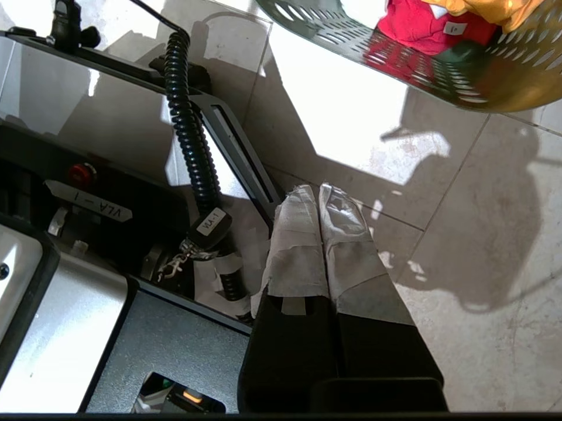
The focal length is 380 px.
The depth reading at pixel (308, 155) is 0.62 meters.
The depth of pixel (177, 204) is 0.42 meters.
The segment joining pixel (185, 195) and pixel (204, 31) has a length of 0.32 meters.
